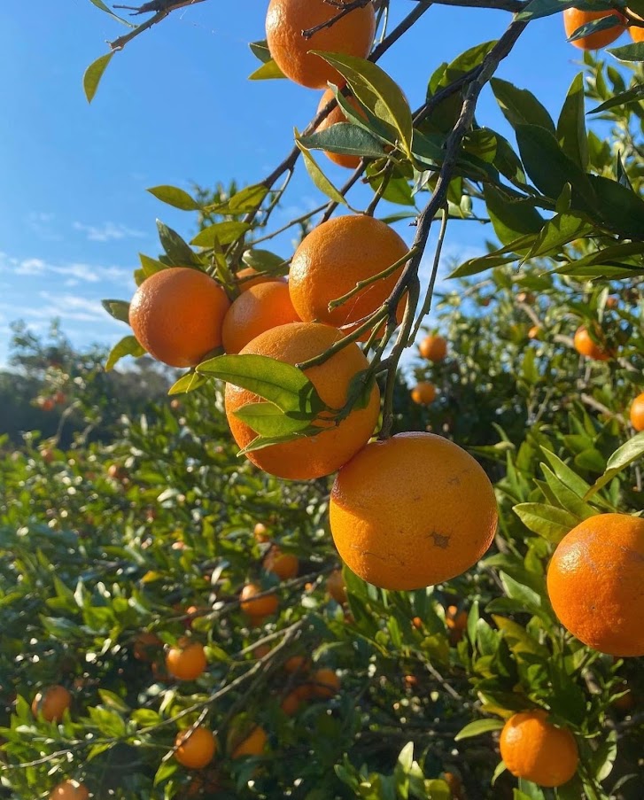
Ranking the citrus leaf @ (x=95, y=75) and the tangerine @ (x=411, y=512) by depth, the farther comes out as the citrus leaf.
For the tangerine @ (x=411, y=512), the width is 2.9 inches.
